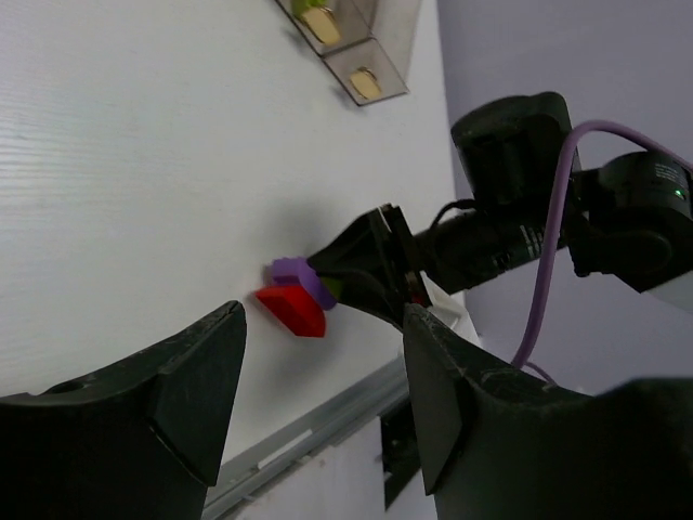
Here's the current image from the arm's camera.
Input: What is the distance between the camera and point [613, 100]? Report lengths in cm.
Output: 65.0 cm, roughly.
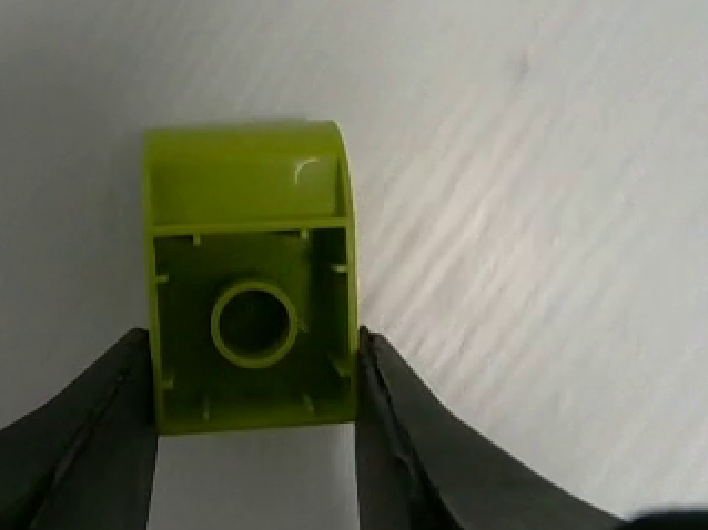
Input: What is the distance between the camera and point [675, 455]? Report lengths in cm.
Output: 17.6 cm, roughly.
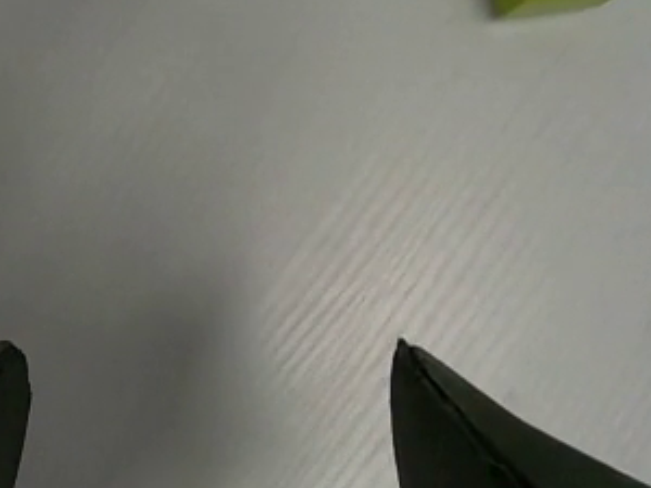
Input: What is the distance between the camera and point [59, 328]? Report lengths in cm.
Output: 23.6 cm, roughly.
